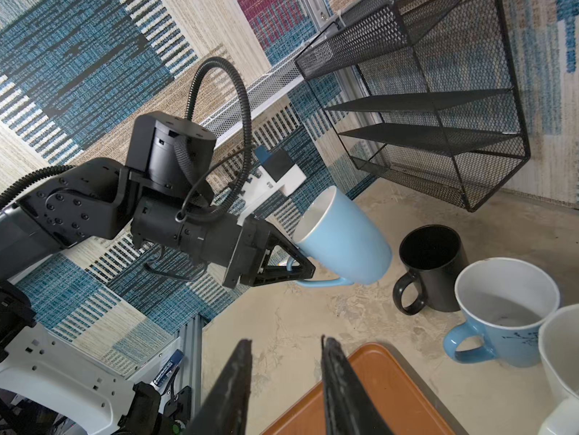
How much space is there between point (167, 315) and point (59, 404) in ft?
1.309

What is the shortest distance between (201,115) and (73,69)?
0.837 ft

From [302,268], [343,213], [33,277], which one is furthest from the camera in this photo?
[33,277]

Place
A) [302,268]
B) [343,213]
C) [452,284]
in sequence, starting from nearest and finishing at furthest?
1. [343,213]
2. [302,268]
3. [452,284]

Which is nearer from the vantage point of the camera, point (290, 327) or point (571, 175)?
point (571, 175)

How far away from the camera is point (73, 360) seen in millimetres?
371

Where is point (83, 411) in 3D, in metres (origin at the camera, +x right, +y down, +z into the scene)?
(-0.298, 0.262, 0.352)

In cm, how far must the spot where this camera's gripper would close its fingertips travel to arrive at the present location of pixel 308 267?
20.4

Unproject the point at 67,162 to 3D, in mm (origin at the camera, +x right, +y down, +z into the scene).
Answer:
(-496, -116, 539)

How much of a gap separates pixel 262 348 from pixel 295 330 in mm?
84

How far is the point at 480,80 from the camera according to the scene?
0.396m

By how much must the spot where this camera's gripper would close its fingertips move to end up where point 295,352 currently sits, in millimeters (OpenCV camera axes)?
(13, 192, 377)

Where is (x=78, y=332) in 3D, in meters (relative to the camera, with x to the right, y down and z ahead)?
(-0.577, 0.293, 0.664)

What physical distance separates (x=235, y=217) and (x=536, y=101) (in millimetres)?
451

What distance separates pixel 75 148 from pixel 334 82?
0.647 metres

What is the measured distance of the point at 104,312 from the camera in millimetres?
668

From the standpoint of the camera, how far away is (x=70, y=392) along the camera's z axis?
341mm

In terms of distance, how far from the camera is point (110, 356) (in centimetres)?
71.5

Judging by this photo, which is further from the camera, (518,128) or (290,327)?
(290,327)

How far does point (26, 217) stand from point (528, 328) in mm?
457

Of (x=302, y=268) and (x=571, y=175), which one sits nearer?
(x=302, y=268)

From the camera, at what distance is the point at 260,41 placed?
58.3 cm

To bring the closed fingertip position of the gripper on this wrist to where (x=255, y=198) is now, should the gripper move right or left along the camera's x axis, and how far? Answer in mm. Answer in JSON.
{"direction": "left", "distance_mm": 37}

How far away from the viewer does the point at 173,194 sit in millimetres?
234

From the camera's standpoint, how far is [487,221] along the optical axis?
437 millimetres

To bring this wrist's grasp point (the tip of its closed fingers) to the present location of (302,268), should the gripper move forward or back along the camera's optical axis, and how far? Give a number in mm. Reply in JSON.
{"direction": "forward", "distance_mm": 202}

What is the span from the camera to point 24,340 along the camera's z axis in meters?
0.330
